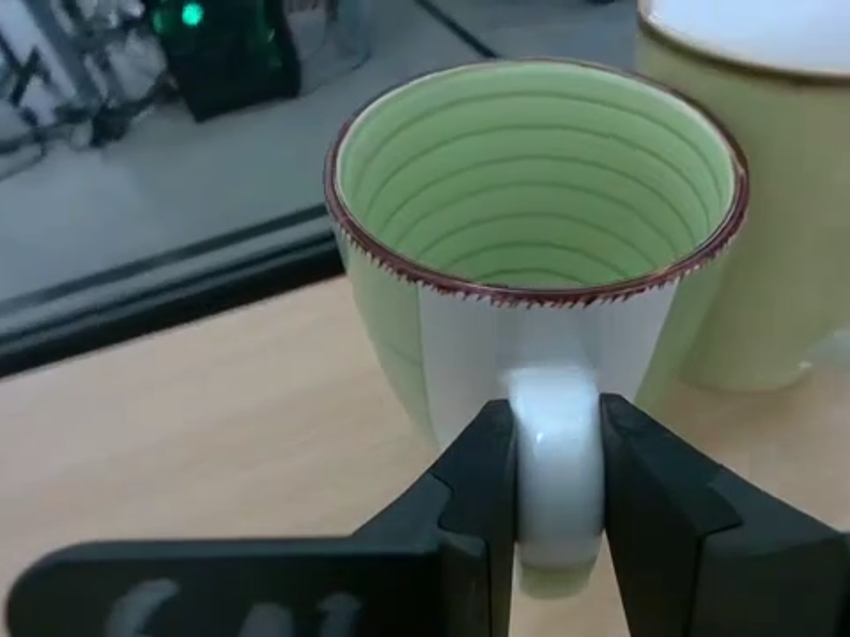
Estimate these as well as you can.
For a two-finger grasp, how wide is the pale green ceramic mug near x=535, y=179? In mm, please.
78 mm
